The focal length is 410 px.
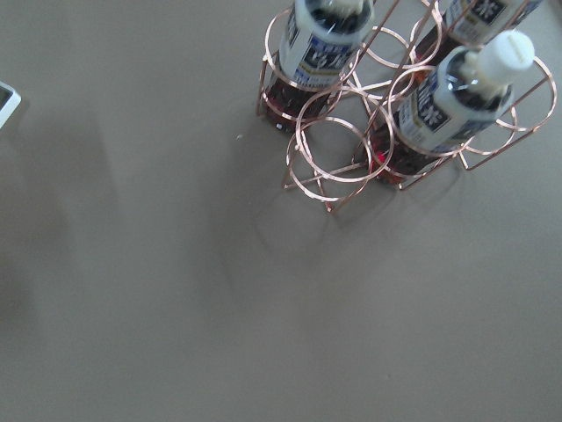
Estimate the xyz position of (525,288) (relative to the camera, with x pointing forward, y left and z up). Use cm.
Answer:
(51.8, -31.0, -9.6)

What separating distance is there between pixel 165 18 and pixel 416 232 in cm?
47.6

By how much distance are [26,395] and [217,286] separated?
0.220 metres

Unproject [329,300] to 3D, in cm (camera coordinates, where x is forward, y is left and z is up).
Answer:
(48.6, -5.7, -10.3)

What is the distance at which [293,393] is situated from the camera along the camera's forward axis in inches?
17.39

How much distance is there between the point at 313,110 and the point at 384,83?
0.544ft

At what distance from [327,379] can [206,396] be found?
0.131 meters

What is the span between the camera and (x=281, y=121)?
53.6 cm

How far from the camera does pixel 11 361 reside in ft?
1.396

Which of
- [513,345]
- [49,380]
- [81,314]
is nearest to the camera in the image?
[49,380]

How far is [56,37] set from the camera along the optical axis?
569 mm

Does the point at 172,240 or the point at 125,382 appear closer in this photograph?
the point at 125,382

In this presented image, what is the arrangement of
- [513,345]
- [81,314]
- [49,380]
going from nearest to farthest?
[49,380] → [81,314] → [513,345]

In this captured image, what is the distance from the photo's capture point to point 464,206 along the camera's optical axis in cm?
55.8

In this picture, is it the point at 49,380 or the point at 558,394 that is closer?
the point at 49,380

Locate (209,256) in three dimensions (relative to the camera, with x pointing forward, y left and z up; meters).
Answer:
(0.493, 0.087, -0.052)

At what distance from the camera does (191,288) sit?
477 mm

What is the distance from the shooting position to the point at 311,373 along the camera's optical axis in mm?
452

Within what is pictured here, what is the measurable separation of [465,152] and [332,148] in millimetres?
200

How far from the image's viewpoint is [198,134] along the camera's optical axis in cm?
55.3

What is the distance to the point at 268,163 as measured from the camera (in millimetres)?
546

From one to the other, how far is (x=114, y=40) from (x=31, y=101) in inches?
5.60

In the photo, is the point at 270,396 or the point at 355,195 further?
the point at 355,195
